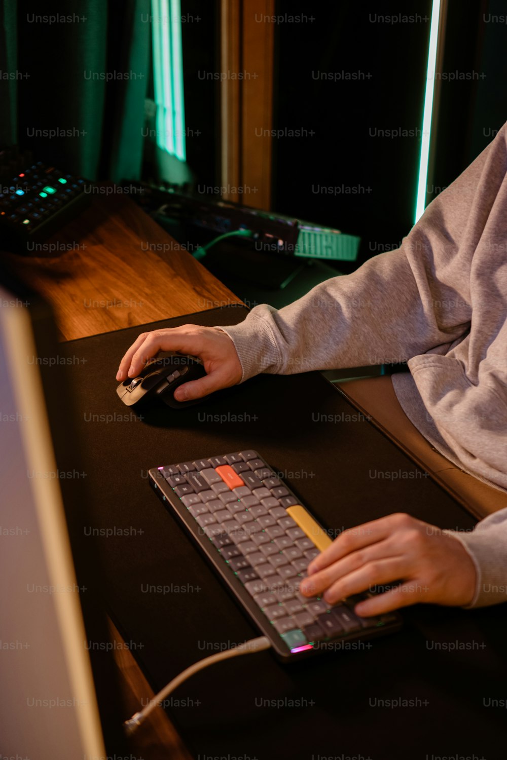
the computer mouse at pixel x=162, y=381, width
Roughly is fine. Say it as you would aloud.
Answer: Seven centimetres.
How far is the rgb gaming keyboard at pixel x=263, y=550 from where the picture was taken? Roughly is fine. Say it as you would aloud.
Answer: One hundred sixteen centimetres.
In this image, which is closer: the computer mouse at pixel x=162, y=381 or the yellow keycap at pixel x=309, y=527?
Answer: The yellow keycap.
